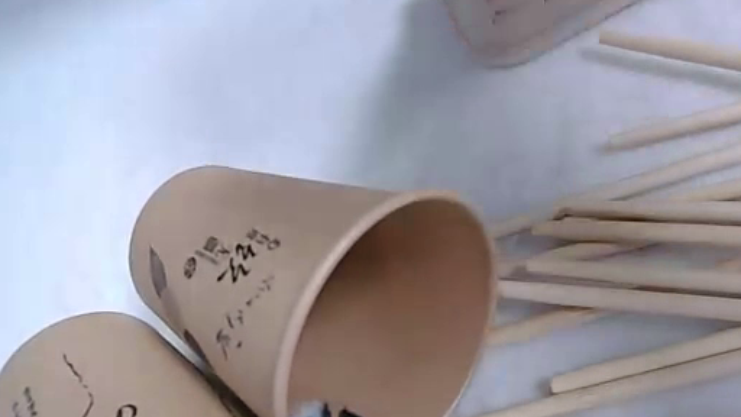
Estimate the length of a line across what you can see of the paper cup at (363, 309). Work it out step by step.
Physical size ≈ 9.9 cm
Endpoints: (135, 284), (487, 324)
Apparent size = sqrt((487 - 135)^2 + (324 - 284)^2) = 354 px
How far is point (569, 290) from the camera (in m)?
0.191
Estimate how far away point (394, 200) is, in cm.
13.4
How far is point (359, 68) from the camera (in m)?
0.257
